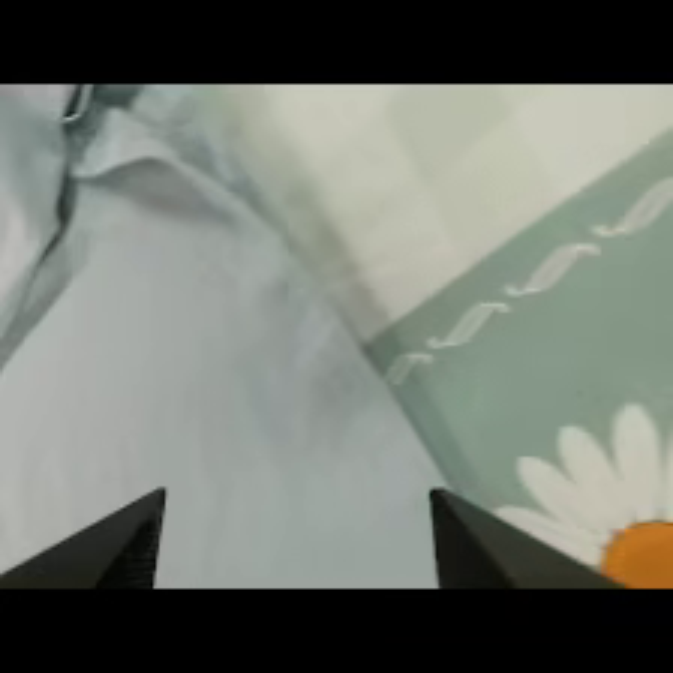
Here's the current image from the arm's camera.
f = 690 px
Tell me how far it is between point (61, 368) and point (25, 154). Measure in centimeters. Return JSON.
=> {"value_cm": 12.9}
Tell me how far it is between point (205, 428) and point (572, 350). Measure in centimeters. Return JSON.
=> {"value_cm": 18.4}
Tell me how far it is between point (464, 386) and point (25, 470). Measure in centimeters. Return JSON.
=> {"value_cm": 29.8}
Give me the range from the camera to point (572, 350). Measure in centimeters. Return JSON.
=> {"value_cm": 25.4}
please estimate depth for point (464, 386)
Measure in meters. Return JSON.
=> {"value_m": 0.278}
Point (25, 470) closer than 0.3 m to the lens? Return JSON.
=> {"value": false}
